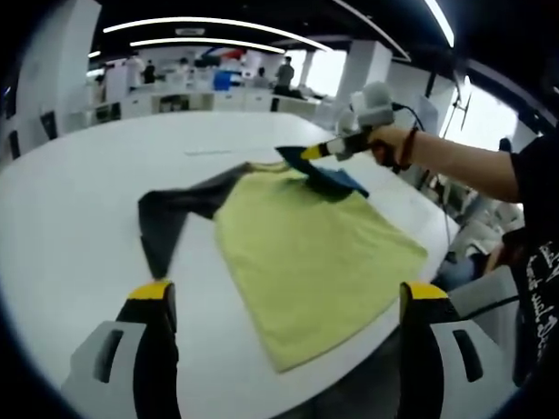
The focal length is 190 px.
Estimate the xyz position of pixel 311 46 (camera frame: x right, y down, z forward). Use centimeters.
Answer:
(94.1, -505.2, 438.0)

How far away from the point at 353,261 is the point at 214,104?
7.830 ft

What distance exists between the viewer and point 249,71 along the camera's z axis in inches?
189.45

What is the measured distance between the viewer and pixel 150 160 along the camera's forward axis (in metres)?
0.43

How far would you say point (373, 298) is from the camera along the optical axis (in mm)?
241

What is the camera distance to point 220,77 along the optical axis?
77.75 inches

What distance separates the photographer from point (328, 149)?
0.31m

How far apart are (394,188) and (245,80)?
537.2 cm

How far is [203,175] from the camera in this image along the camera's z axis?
0.42 metres

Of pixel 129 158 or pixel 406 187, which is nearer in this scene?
pixel 129 158

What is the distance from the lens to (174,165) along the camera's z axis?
43.0cm

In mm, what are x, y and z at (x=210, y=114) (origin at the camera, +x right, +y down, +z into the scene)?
(-371, -503, 893)

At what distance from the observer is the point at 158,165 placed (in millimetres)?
417

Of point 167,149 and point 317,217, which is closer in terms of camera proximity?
point 317,217

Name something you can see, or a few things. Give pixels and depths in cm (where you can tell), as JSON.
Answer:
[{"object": "big white table", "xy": [70, 226]}, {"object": "yellow-green shirt", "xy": [311, 254], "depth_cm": 29.5}]

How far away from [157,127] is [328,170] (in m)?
0.70

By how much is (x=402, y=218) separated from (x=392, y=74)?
5.30 metres

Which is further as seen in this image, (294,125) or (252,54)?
(252,54)
